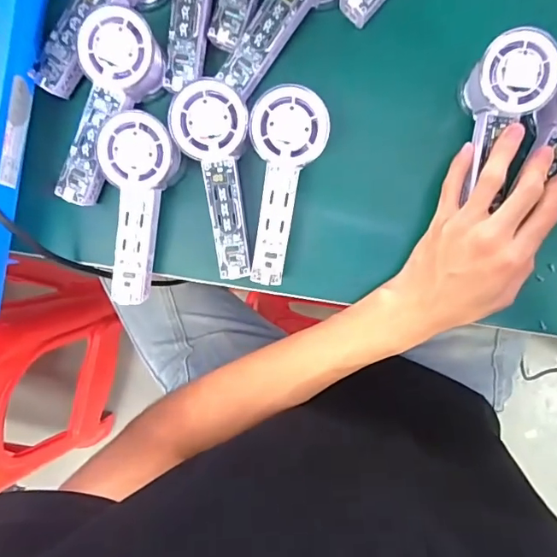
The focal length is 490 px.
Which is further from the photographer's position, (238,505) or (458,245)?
(458,245)

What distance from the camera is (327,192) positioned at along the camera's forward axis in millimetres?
457

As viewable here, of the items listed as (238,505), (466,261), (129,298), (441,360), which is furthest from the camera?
(441,360)

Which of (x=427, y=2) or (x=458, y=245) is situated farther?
(x=427, y=2)

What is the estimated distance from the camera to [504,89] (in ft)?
1.17

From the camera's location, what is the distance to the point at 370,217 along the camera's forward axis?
18.12 inches

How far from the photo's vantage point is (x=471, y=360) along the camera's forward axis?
57.2cm

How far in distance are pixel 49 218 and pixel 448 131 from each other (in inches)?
14.32

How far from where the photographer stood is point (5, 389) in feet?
2.52

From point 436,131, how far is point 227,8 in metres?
0.20

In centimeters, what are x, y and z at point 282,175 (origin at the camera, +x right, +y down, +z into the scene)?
(0.3, -7.8, 37.4)

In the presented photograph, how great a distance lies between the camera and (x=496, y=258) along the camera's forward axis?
13.99 inches

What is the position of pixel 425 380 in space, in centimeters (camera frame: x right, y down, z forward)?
(16.0, 11.2, 52.7)

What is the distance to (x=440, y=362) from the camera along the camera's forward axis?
1.903 feet

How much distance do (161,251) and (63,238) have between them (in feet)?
0.29

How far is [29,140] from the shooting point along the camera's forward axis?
0.42m

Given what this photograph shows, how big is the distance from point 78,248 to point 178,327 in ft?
0.67

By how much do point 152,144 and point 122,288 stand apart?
0.12 metres

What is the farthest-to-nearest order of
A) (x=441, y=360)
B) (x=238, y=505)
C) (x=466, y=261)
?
(x=441, y=360)
(x=466, y=261)
(x=238, y=505)

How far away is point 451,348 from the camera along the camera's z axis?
57.7 centimetres

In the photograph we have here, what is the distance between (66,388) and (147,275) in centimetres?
94.2

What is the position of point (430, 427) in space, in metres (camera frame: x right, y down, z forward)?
(0.137, 0.135, 0.435)
